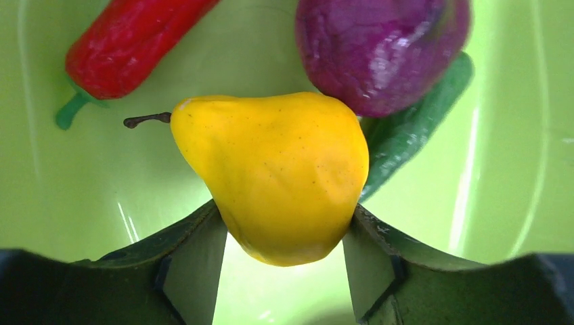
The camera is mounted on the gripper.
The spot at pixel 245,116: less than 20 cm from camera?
Yes.
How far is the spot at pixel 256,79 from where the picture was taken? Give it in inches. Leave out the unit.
5.8
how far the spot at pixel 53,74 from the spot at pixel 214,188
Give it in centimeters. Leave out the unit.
8.0
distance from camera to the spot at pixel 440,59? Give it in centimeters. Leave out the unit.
11.0
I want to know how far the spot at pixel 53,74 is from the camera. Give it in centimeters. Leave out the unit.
11.6
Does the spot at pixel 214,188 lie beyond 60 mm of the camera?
Yes.
